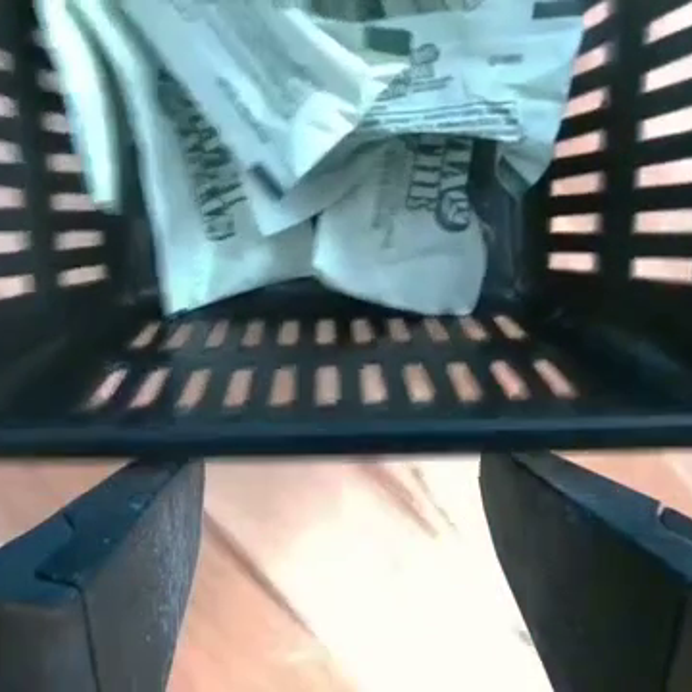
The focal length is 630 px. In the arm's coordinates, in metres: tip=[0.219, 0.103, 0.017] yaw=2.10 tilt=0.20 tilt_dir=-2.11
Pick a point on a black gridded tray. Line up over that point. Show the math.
Black gridded tray: pixel (616, 358)
Going straight down, the gripper lands at: (354, 401)
Gap right in the image ≈ 0.041 m
Gap up in the image ≈ 0.017 m
Image right, in the arm's axes = (cos(yaw), sin(yaw)) = (cos(2.10), sin(2.10)) = (-0.505, 0.863)
Image up, in the arm's axes = (-sin(yaw), cos(yaw)) = (-0.863, -0.505)
Move = gap right * image right + gap up * image up = 0.041 * (-0.505, 0.863) + 0.017 * (-0.863, -0.505) = (-0.035, 0.027) m
New position = tip + move = (0.219, 0.103) + (-0.035, 0.027) = (0.184, 0.130) m
Length of the move = sqrt((-0.035)^2 + 0.027^2) = 0.044 m
Already lined up (within 0.02 m)? 0.044 >= 0.02, so no
